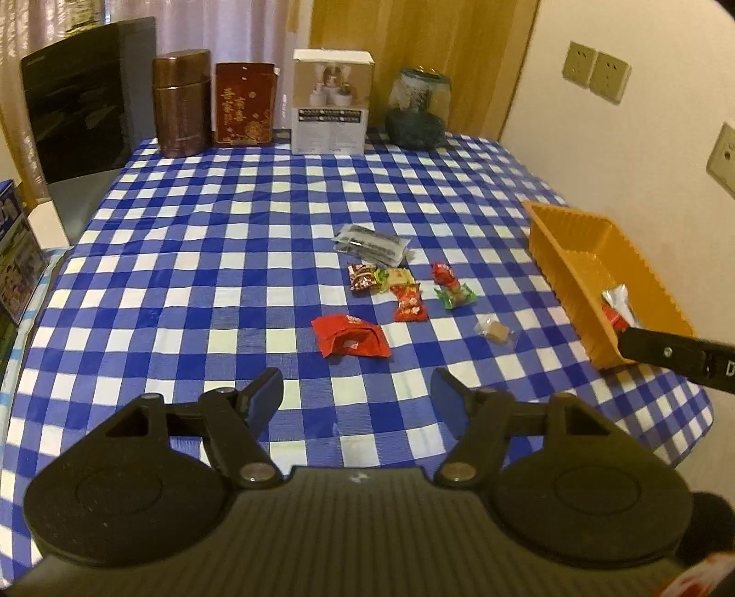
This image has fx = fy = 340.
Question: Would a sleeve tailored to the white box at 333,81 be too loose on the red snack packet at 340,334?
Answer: yes

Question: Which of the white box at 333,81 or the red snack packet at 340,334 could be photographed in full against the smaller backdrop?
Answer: the red snack packet

